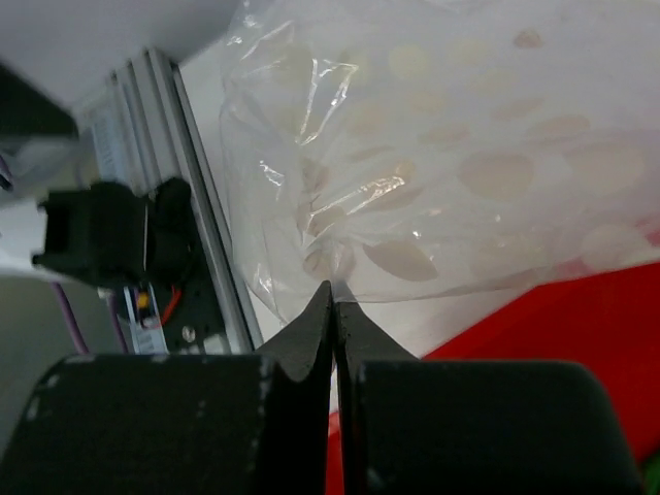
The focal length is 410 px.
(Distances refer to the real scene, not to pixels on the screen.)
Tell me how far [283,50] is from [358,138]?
0.431ft

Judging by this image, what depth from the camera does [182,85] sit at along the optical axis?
0.527 meters

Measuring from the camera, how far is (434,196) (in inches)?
13.17

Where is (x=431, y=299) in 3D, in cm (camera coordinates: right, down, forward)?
(9.1, 5.7, 35.3)

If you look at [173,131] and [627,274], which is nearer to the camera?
[627,274]

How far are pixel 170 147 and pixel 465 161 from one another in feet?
1.167

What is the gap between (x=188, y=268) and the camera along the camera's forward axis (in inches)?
16.82

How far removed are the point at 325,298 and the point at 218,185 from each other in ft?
1.226

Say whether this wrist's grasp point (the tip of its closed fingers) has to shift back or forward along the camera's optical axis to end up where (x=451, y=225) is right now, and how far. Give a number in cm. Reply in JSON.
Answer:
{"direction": "forward", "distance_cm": 17.6}

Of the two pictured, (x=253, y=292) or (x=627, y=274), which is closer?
(x=627, y=274)

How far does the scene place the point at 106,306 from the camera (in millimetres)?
481

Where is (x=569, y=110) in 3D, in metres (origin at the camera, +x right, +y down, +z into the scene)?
(0.205, -0.106, 0.335)

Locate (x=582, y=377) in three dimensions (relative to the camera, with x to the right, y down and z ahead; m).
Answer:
(0.020, 0.011, 0.030)

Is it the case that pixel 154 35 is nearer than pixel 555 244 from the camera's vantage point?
No

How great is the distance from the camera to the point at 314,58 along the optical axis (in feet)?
1.260

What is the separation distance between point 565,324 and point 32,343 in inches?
24.41

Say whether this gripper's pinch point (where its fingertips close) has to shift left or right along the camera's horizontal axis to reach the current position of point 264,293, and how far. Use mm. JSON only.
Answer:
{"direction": "left", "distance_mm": 66}

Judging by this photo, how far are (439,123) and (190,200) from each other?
0.289m

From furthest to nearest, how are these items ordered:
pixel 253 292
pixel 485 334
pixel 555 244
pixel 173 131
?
pixel 173 131
pixel 253 292
pixel 555 244
pixel 485 334

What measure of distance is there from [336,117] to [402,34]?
0.339 ft

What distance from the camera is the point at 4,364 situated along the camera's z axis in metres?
0.525

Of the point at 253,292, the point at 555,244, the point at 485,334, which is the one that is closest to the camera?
the point at 485,334

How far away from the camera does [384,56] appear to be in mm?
375

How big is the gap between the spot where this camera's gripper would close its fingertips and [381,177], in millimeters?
208

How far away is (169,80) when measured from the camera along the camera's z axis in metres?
0.534

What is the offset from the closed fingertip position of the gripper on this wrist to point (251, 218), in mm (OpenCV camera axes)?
(-81, -36, 260)

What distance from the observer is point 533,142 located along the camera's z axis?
33.3 cm
